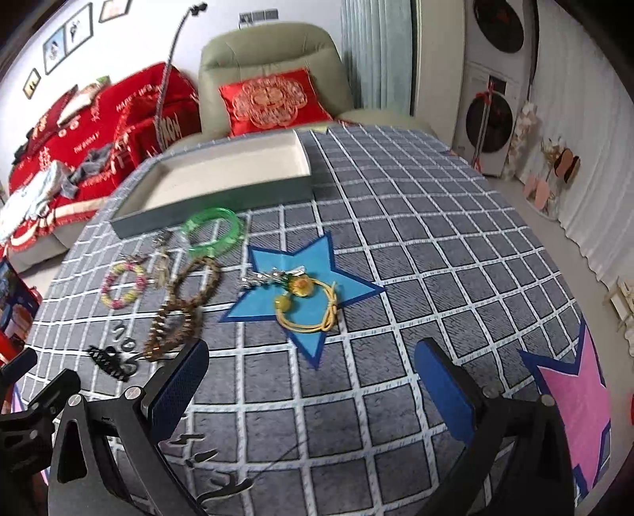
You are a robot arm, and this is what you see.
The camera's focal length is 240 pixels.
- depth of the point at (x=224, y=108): 91 centimeters
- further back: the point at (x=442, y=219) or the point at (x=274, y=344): the point at (x=442, y=219)
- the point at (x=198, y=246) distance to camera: 24 centimeters
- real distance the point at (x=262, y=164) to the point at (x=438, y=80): 104 centimeters
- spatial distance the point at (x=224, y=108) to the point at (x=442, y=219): 110 centimeters
